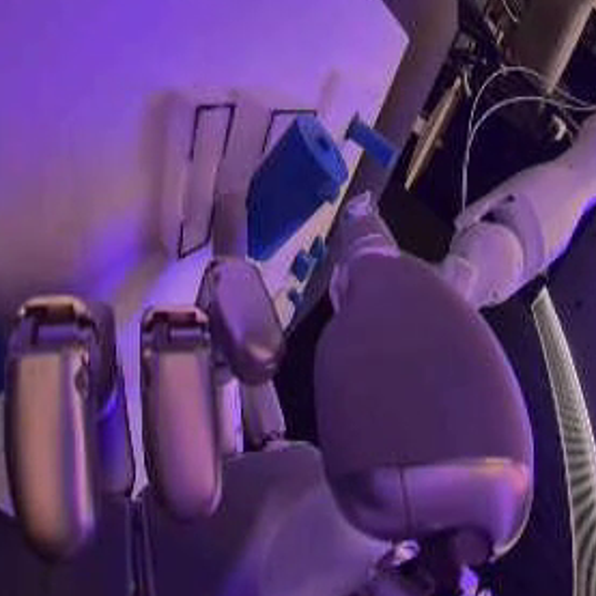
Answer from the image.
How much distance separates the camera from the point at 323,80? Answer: ~16.0 centimetres
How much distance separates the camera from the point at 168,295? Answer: ~14.4 centimetres
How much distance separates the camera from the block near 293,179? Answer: ~12.0 centimetres
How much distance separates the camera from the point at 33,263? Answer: ~6.8 centimetres
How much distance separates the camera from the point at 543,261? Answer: ~30.5 centimetres
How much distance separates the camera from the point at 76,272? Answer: ~8.6 centimetres
